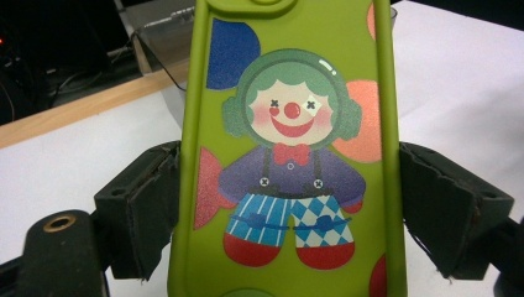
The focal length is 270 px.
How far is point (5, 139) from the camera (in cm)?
34.9
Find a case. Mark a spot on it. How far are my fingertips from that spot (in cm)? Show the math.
Where the fingertips would meet: at (284, 166), depth ≈ 11.4 cm
Case: at (291, 149), depth ≈ 8.5 cm
Forward = object depth - fingertip depth = 8.5 - 11.4 = -2.9 cm
Right of the fingertips ≈ 0.0 cm
Down from the fingertips ≈ -0.7 cm
Straight-line distance = √(forward² + right² + down²) = √((-2.9)² + 0.0² + (-0.7)²) = 3.0 cm
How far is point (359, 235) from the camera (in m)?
0.08
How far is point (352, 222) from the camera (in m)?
0.08
